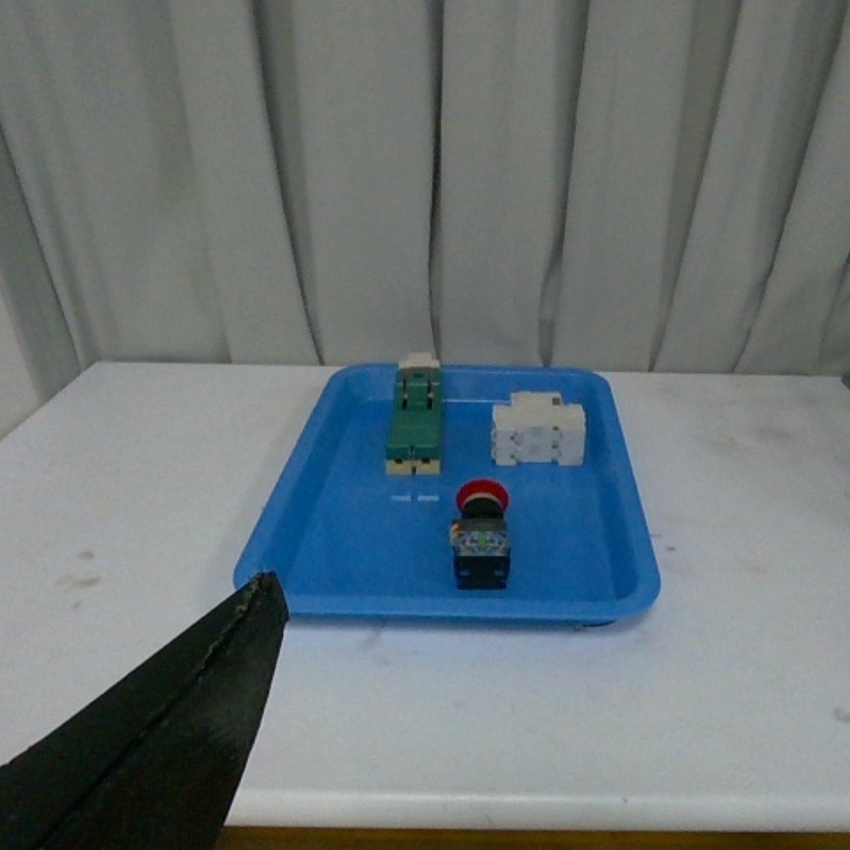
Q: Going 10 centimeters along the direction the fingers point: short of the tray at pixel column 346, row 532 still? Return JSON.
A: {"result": true}
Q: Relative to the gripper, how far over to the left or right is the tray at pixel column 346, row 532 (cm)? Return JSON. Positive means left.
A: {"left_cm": 11.8}
